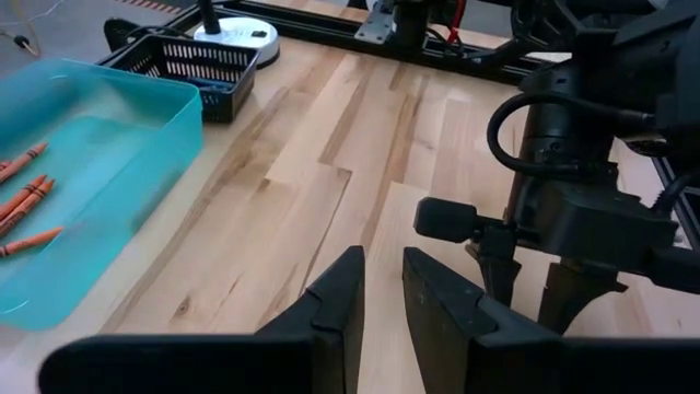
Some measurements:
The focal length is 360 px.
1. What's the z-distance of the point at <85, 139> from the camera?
I'd say 0.394 m.
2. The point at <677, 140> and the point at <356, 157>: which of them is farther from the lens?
The point at <356, 157> is the farther one.
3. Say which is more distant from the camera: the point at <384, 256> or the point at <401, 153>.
The farther one is the point at <401, 153>.
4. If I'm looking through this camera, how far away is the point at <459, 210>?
Roughly 0.243 m from the viewpoint.
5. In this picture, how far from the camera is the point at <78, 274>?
I'd say 0.265 m.
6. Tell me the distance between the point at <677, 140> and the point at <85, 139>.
About 0.513 m, straight-line.
